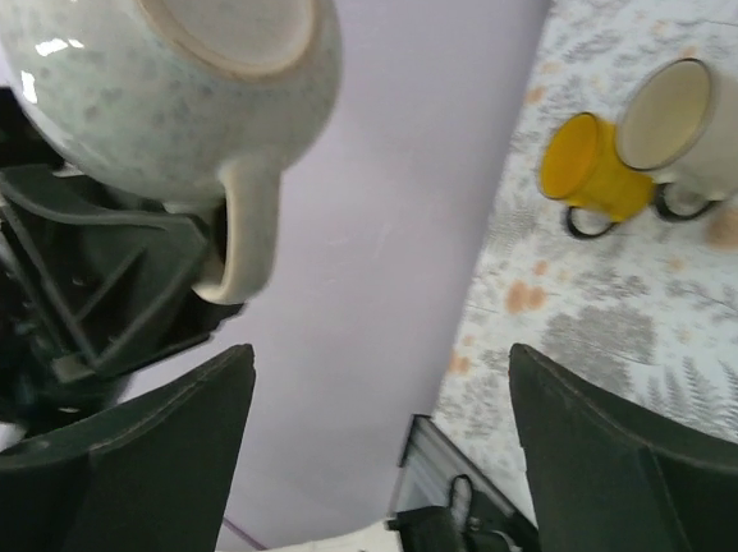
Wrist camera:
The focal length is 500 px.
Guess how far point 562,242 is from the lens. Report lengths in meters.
0.594 m
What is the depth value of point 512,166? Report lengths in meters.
0.738 m
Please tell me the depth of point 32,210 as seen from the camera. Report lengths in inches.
8.1 in
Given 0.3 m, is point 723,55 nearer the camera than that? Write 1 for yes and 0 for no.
0
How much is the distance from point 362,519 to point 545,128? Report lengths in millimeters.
672 mm
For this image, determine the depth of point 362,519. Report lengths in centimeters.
82.3 cm
